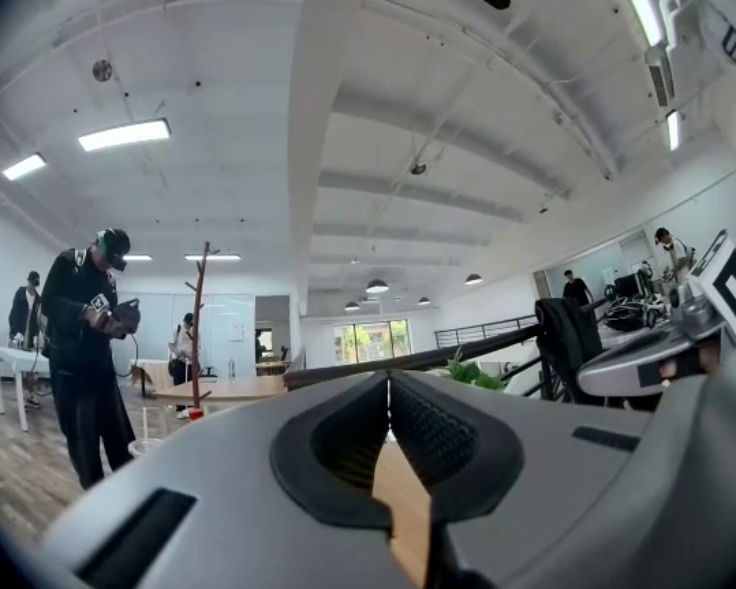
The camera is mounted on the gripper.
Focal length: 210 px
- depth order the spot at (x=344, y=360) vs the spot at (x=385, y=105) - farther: the spot at (x=344, y=360)
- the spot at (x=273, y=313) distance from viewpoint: 17.4 ft
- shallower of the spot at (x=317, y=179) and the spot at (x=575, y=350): the spot at (x=575, y=350)
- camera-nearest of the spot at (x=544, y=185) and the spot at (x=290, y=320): the spot at (x=544, y=185)
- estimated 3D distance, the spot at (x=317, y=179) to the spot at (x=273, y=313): 15.5 ft
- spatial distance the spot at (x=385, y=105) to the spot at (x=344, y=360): 20.9 ft
